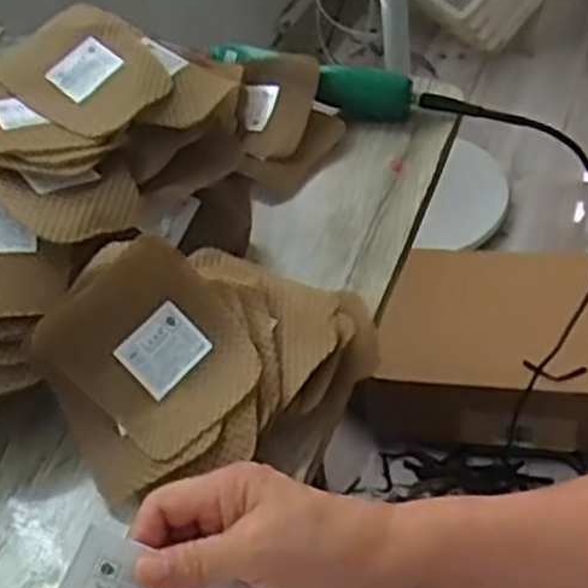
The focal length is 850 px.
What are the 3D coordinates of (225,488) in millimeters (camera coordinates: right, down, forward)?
(-33, 94, 424)

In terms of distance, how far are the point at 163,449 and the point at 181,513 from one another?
0.08 meters

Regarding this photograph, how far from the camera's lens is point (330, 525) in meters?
0.40

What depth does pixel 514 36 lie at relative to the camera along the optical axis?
5.607 ft

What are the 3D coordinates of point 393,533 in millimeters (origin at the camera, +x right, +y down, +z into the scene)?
(46, 111, 405)

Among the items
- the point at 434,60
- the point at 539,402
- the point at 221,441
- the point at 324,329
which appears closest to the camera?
the point at 221,441

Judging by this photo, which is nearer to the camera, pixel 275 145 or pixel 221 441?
pixel 221 441

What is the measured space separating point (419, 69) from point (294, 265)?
113.0cm

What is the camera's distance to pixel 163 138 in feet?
2.00

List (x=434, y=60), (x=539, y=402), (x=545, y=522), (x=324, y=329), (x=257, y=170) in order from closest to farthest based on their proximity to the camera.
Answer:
(x=545, y=522), (x=324, y=329), (x=257, y=170), (x=539, y=402), (x=434, y=60)

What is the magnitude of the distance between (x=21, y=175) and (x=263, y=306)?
0.18 m

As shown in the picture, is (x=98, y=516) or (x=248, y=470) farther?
(x=98, y=516)

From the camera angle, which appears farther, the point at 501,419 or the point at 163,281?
the point at 501,419

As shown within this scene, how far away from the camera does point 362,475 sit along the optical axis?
1.12m

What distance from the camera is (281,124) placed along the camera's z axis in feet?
2.42

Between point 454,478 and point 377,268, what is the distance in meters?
0.54

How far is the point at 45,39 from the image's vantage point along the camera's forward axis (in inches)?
25.84

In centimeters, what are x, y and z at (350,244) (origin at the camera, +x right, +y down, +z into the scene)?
(4.3, -3.7, 64.2)

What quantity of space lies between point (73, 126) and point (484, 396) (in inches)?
25.97

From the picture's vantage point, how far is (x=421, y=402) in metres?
1.11

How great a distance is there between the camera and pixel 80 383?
527 millimetres

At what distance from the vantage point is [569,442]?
1080 millimetres

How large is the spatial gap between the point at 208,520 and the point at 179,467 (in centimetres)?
6.5
